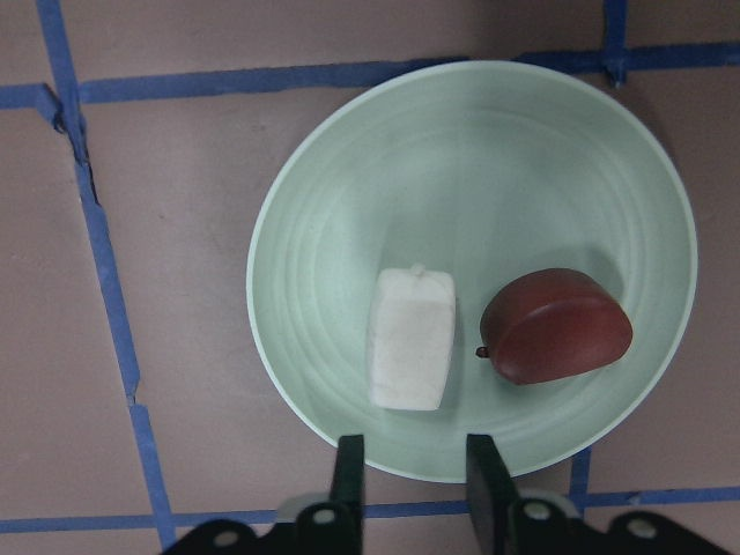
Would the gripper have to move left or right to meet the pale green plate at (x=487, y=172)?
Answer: right
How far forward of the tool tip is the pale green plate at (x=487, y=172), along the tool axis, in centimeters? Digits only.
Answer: 9.5
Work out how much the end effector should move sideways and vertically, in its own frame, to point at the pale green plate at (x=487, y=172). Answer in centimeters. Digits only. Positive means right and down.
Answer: [3.9, -9.6]
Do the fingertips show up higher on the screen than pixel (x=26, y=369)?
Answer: no
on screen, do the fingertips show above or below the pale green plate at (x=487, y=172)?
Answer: below
